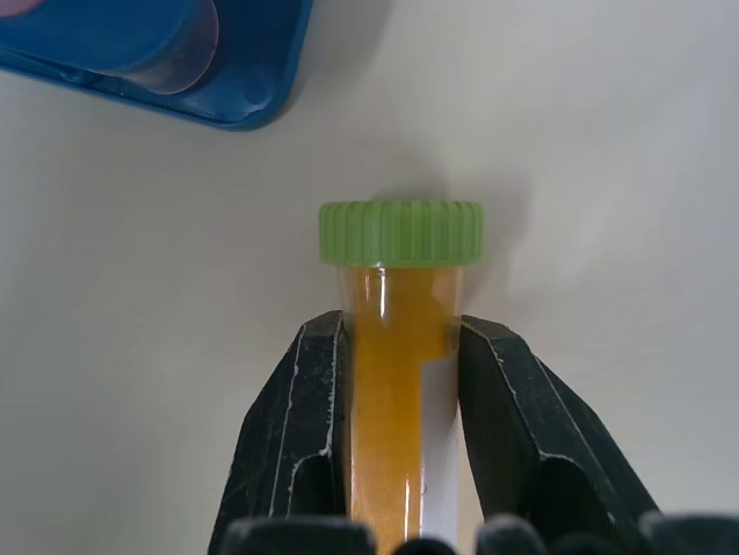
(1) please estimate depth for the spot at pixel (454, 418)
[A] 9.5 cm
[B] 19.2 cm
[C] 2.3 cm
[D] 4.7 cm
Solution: [A]
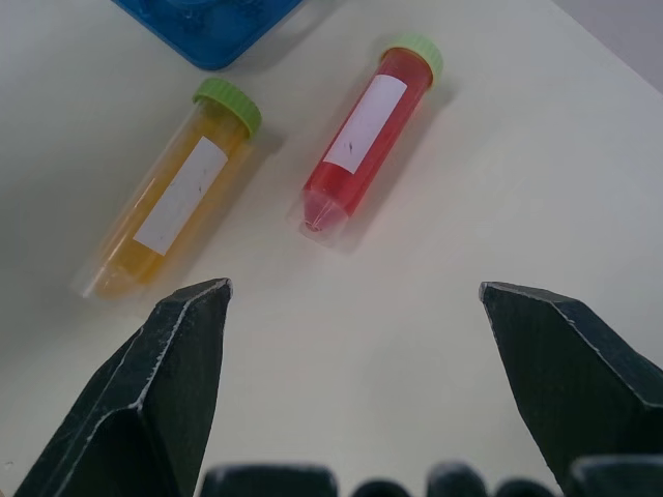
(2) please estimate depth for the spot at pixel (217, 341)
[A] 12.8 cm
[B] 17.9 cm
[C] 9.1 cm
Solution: [C]
